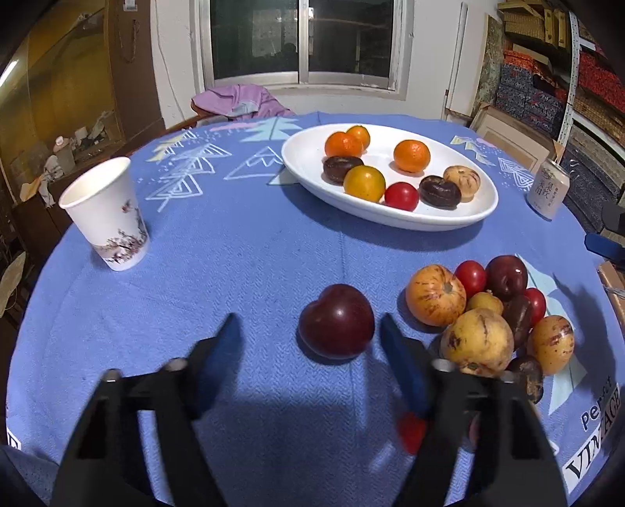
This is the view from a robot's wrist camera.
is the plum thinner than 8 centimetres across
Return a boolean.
True
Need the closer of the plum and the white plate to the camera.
It looks like the plum is nearer.
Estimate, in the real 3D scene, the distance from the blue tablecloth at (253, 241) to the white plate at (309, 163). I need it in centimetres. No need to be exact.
The distance is about 13 centimetres.
